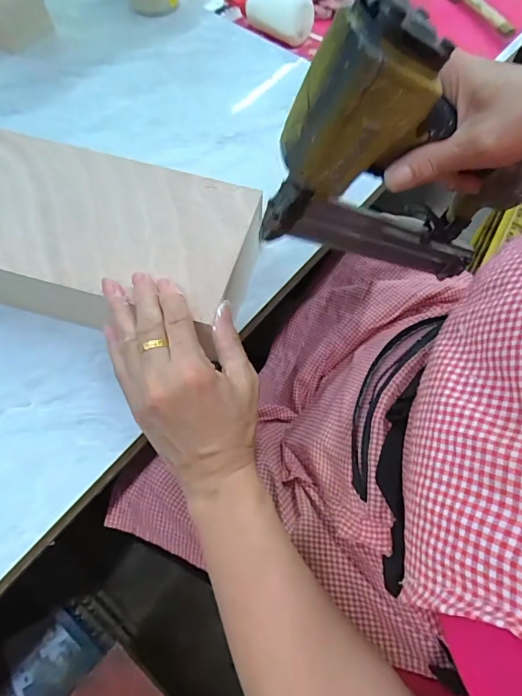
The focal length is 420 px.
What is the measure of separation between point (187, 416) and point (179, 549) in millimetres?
218

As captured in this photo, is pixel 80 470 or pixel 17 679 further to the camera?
pixel 17 679

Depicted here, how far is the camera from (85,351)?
1.275 ft

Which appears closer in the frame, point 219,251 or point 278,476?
point 219,251

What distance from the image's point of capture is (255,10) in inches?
24.40

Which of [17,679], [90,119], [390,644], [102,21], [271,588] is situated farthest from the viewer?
[17,679]

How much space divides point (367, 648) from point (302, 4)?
0.75 metres

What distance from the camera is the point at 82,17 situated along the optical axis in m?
0.60

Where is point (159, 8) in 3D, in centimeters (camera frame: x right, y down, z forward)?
(-15.5, -51.9, 61.7)

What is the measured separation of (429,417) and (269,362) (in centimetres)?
41.6

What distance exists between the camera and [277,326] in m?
0.60

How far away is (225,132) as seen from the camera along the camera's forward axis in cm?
51.3

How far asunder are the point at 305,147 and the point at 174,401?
17.8cm

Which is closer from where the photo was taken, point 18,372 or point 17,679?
point 18,372

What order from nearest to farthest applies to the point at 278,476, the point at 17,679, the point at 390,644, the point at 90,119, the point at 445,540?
the point at 445,540
the point at 390,644
the point at 278,476
the point at 90,119
the point at 17,679

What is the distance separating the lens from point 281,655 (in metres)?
0.23

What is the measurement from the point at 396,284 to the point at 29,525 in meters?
0.42

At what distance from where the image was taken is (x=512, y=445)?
15.2 centimetres

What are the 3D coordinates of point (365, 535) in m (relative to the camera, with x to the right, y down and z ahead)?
(0.080, 0.142, 0.324)

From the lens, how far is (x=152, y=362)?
0.28 metres

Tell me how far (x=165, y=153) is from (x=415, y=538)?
0.48 metres

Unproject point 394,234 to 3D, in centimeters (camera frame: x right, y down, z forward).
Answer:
(11.3, -9.7, 34.3)

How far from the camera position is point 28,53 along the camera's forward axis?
564 mm
